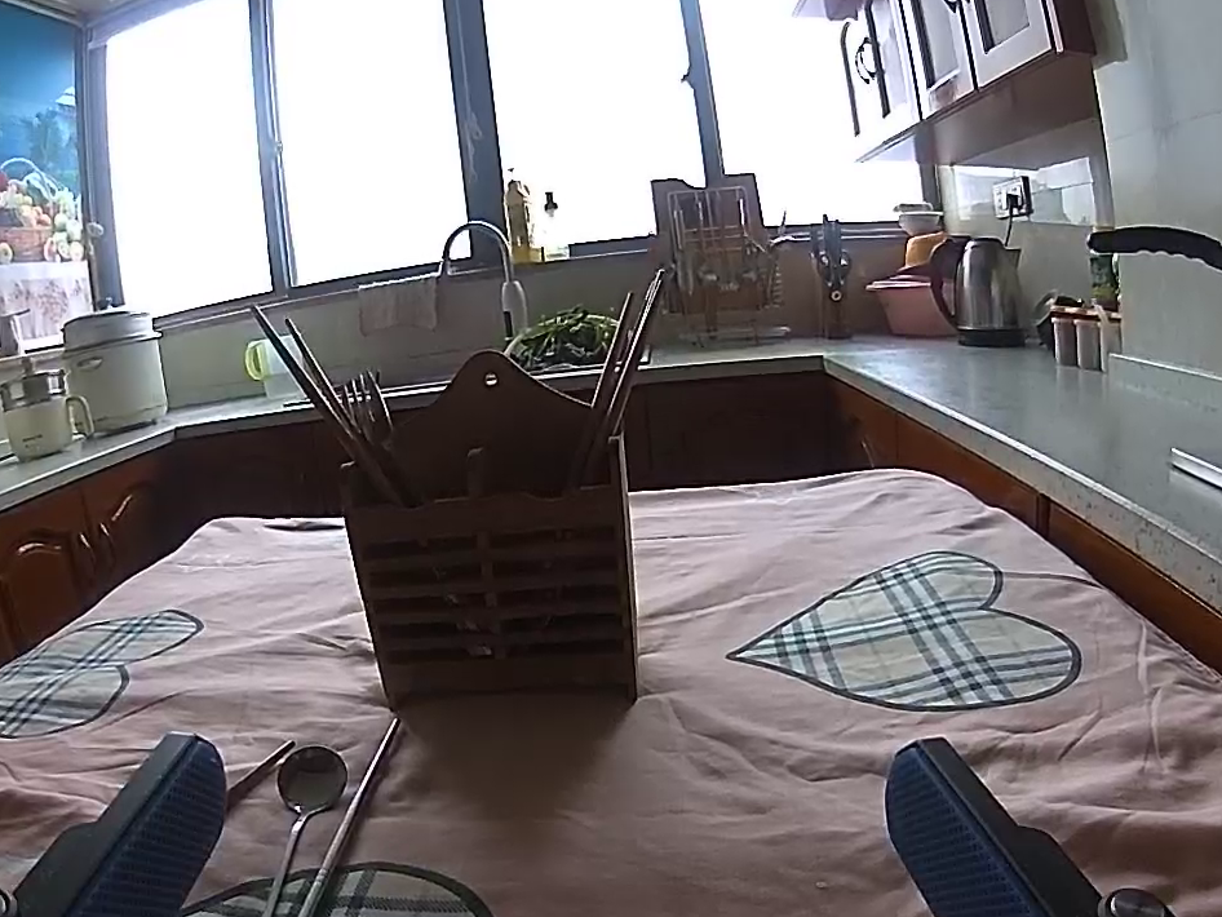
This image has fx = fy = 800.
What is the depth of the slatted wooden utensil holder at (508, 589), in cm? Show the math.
True span ≈ 18.7 cm
Opposite edges: (476, 356), (497, 691)
Apparent span = √((497 - 476)² + (691 - 356)²) = 336 px
Depth = focal length · true span / apparent span = 800 · 18.7 / 336 = 44.5 cm
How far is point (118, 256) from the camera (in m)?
2.35
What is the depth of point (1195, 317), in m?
0.67
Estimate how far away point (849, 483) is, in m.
0.74
